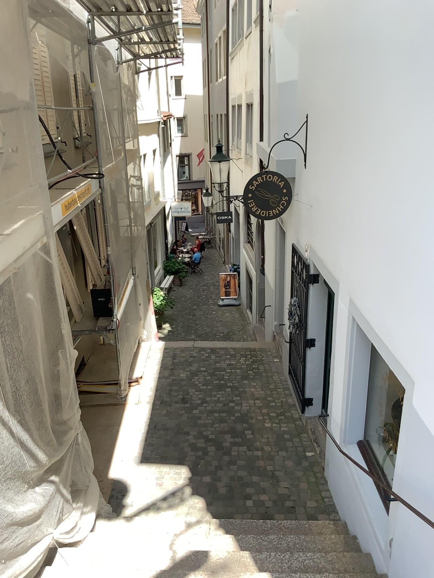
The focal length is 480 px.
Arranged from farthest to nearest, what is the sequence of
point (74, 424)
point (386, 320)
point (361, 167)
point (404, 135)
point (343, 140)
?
point (74, 424)
point (343, 140)
point (361, 167)
point (386, 320)
point (404, 135)

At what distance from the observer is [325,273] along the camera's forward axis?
487cm

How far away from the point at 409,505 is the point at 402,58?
255cm

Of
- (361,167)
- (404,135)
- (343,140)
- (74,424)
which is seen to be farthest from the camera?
(74,424)

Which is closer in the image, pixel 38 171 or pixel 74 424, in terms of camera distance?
pixel 38 171

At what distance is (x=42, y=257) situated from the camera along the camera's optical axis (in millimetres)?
3379

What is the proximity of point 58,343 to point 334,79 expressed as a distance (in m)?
3.19

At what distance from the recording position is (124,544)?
3875 mm

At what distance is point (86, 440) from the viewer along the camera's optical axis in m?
4.59

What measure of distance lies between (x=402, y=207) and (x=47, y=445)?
2803mm

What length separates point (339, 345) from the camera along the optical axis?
457 cm

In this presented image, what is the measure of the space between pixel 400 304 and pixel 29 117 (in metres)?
2.55

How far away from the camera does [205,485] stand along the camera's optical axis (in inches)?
194

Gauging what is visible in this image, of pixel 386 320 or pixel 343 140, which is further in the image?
pixel 343 140

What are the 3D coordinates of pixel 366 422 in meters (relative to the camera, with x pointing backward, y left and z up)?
(-4.26, -1.31, -1.19)

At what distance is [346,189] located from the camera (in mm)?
3893

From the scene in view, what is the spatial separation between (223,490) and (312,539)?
3.73ft

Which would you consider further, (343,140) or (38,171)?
(343,140)

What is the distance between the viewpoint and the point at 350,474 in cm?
424

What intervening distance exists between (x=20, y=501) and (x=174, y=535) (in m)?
1.66

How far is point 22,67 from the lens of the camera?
285 cm

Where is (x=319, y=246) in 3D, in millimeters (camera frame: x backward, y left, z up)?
(-4996, -1045, 427)

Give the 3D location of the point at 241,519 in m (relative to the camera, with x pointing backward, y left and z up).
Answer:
(-4.39, -0.22, -2.12)
